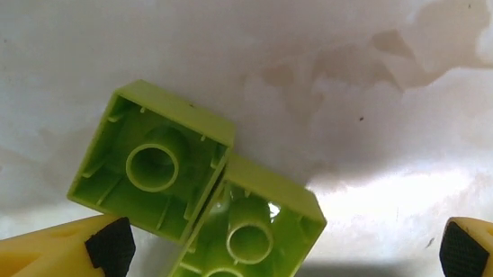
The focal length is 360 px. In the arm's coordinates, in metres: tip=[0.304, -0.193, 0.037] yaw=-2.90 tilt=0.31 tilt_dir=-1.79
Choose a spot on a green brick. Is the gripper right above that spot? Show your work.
Green brick: pixel (155, 161)
Where the gripper would land: (283, 227)
Gap right in the image: about -0.035 m
Gap up in the image: about 0.015 m
Image right, in the arm's axes = (cos(yaw), sin(yaw)) = (cos(-2.90), sin(-2.90)) = (-0.971, -0.239)
Image up, in the arm's axes = (-sin(yaw), cos(yaw)) = (0.239, -0.971)
Move = gap right * image right + gap up * image up = -0.035 * (-0.971, -0.239) + 0.015 * (0.239, -0.971) = (0.038, -0.006) m
Goal = tip + move = (0.304, -0.193) + (0.038, -0.006) = (0.342, -0.199) m
Distance to move = sqrt(0.038^2 + (-0.006)^2) = 0.038 m
Lined up (within 0.02 m)? 0.038 >= 0.02, so no
